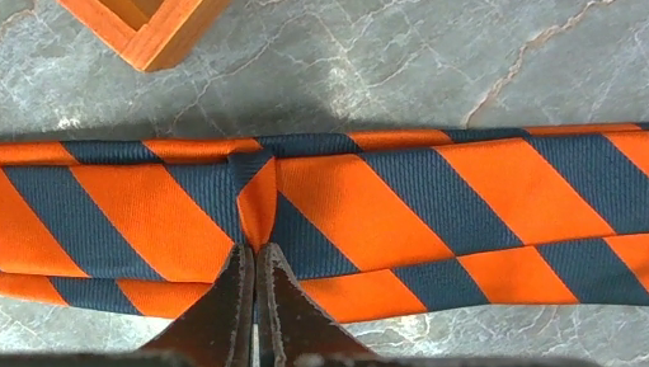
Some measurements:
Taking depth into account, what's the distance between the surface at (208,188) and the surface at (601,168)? Approximately 12.2 cm.
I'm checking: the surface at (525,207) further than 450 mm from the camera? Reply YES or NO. NO.
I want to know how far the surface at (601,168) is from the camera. Approximately 18.0 cm.
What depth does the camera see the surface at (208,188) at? Approximately 16.9 cm.
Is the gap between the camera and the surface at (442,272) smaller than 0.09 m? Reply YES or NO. NO.
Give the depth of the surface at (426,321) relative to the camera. Approximately 20.0 cm.
